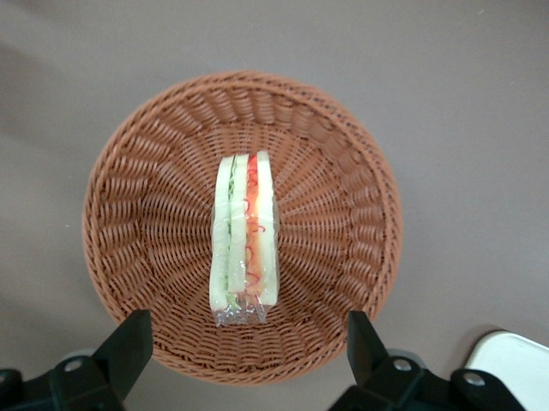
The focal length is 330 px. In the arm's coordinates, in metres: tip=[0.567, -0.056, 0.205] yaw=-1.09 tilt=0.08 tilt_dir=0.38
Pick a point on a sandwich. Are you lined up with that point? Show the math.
Sandwich: pixel (244, 236)
Spot straight below the gripper: (258, 272)
Error right in the image ≈ -0.011 m
Error up in the image ≈ 0.025 m
Image right, in the arm's axes = (cos(yaw), sin(yaw)) = (cos(-1.09), sin(-1.09)) = (0.462, -0.887)
Image up, in the arm's axes = (-sin(yaw), cos(yaw)) = (0.887, 0.462)
Move = error right × image right + error up × image up = -0.011 × (0.462, -0.887) + 0.025 × (0.887, 0.462) = (0.017, 0.021) m
Target = tip + move = (0.567, -0.056) + (0.017, 0.021) = (0.584, -0.035) m
Length of the move = √(0.017² + 0.021²) = 0.027 m
Lined up (within 0.02 m)? 0.027 ≥ 0.02, so no
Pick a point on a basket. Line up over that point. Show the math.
Basket: pixel (343, 214)
Spot straight below the gripper: (258, 272)
Error right in the image ≈ 0.085 m
Error up in the image ≈ 0.030 m
Image right, in the arm's axes = (cos(yaw), sin(yaw)) = (cos(-1.09), sin(-1.09)) = (0.462, -0.887)
Image up, in the arm's axes = (-sin(yaw), cos(yaw)) = (0.887, 0.462)
Move = error right × image right + error up × image up = 0.085 × (0.462, -0.887) + 0.030 × (0.887, 0.462) = (0.066, -0.062) m
Target = tip + move = (0.567, -0.056) + (0.066, -0.062) = (0.633, -0.118) m
Length of the move = √(0.066² + (-0.062)²) = 0.091 m
Lined up to begin with (within 0.02 m)? 0.091 ≥ 0.02, so no
